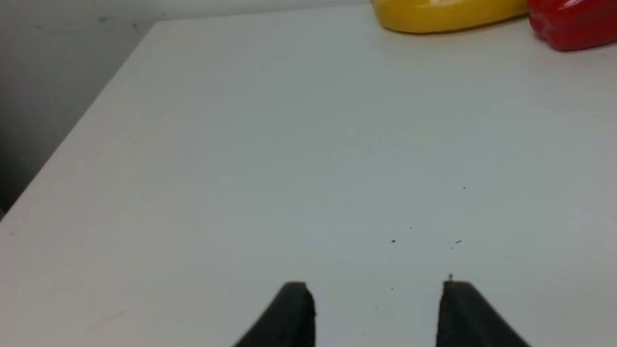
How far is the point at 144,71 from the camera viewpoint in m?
0.535

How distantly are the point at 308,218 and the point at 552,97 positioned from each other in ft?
0.605

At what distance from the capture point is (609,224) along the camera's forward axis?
0.307 metres

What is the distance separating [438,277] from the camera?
0.302 meters

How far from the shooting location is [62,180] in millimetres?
430

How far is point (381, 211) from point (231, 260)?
0.086m

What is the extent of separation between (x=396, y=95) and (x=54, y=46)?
38.1cm

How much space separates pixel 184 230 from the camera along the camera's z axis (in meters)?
0.366

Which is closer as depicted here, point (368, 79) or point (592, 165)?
point (592, 165)

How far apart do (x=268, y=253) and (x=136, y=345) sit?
0.078 meters

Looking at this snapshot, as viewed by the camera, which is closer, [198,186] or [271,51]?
[198,186]

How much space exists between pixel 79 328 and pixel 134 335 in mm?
32

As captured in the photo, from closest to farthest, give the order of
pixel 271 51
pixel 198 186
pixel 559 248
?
pixel 559 248 < pixel 198 186 < pixel 271 51

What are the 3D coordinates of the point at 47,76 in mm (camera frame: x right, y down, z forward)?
(-267, -100, 669)

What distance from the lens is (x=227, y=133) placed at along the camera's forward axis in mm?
438

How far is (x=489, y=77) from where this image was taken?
43.4 cm

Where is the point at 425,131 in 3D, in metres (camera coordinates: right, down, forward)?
(0.075, -0.027, 0.397)

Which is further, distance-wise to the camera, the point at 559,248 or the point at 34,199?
the point at 34,199

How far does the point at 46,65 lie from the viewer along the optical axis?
660mm

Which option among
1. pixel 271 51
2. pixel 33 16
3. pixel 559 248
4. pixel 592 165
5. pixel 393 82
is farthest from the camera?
pixel 33 16

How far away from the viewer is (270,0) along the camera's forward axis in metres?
0.579

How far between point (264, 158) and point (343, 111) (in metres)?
0.067

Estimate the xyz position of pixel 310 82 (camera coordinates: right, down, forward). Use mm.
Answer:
(2, -69, 474)
